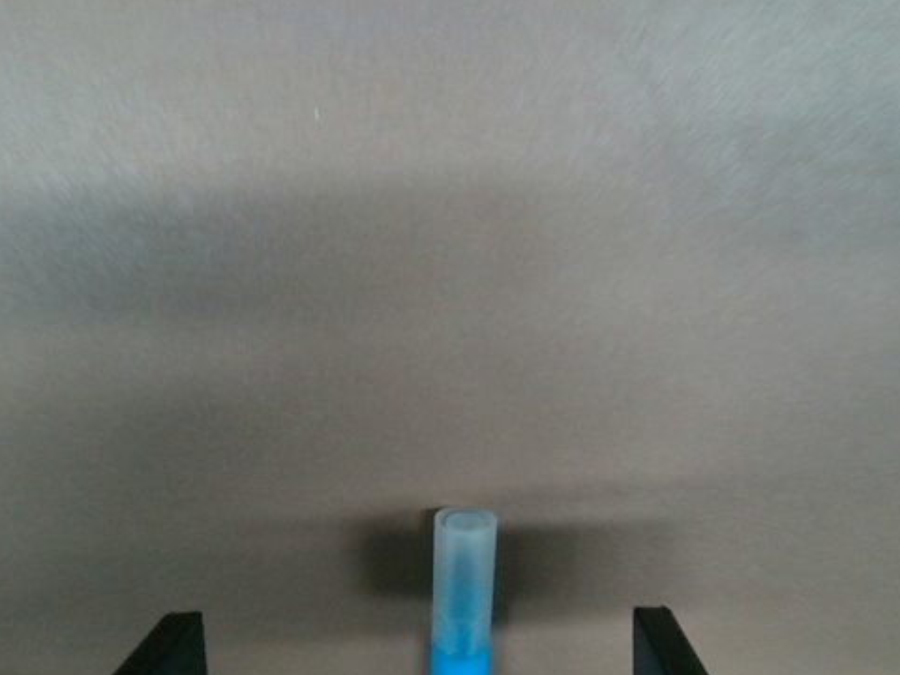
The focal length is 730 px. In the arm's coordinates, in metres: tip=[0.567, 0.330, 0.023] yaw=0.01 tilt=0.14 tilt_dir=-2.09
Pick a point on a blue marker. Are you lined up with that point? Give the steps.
Blue marker: pixel (465, 533)
Going straight down, the gripper lands at: (430, 572)
Gap right in the picture ~ 0.009 m
Gap up in the picture ~ 0.011 m
Picture right, in the arm's axes = (cos(yaw), sin(yaw)) = (cos(0.01), sin(0.01)) = (1.000, 0.010)
Picture up, in the arm's axes = (-sin(yaw), cos(yaw)) = (-0.010, 1.000)
Move = gap right * picture right + gap up * picture up = 0.009 * (1.000, 0.010) + 0.011 * (-0.010, 1.000) = (0.009, 0.011) m
Target = tip + move = (0.567, 0.330) + (0.009, 0.011) = (0.576, 0.341) m
Distance to move = sqrt(0.009**2 + 0.011**2) = 0.014 m
Lined up (within 0.02 m)? 0.014 < 0.02, so yes
